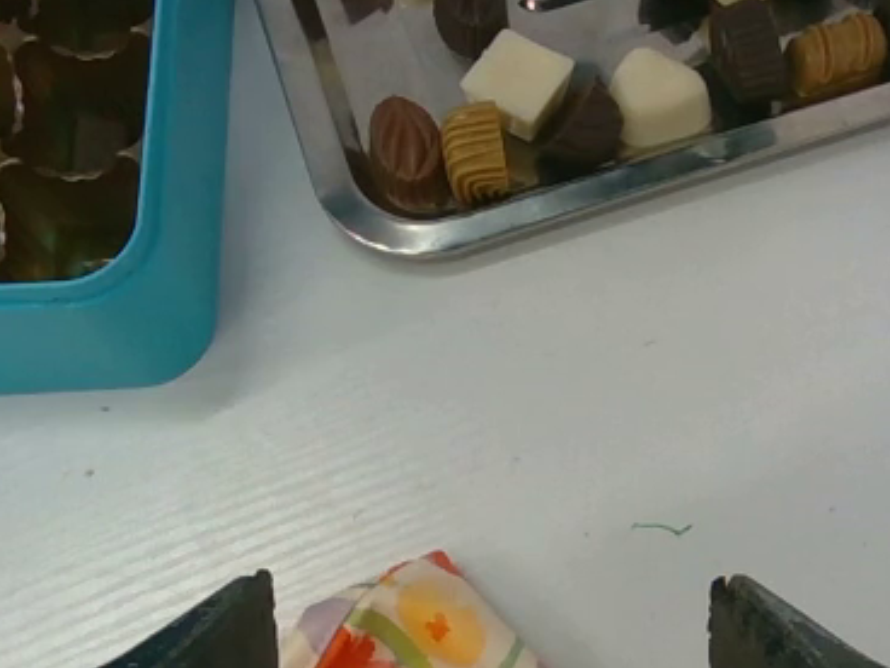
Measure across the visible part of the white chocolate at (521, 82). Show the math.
Actual size ~ 3.0 cm
Edge pixels: (482, 55), (555, 106)
Size in the image = sqrt((555 - 482)**2 + (106 - 55)**2) = 89 px
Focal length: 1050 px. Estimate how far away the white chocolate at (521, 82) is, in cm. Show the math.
Distance = focal length * actual size / size in the image = 1050 * 3.0 / 89 = 35.4 cm
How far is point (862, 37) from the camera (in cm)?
33.7
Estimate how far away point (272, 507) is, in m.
0.31
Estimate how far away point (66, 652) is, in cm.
29.6
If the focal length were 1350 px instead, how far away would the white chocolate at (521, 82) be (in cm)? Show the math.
Distance = focal length * actual size / size in the image = 1350 * 3.0 / 89 = 45.5 cm
